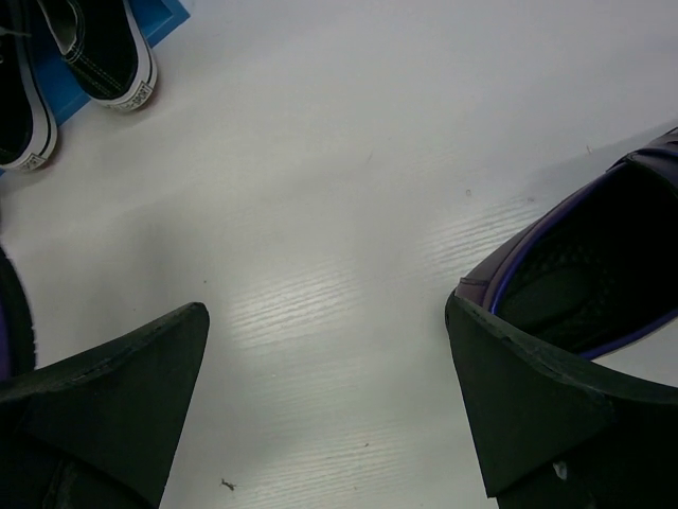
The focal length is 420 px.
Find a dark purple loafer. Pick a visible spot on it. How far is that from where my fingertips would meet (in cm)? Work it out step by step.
Where the fingertips would meet: at (326, 311), depth ≈ 14.9 cm
Dark purple loafer: at (585, 280), depth ≈ 26.4 cm
Ahead = object depth − fingertip depth = 26.4 − 14.9 = 11.5 cm
Right of the fingertips ≈ 16.1 cm
Down from the fingertips ≈ -0.5 cm
Distance = √(ahead² + right² + down²) = √(11.5² + 16.1² + (-0.5)²) = 19.8 cm
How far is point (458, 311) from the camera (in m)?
0.139
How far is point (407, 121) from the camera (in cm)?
33.6
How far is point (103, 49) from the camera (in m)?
0.326
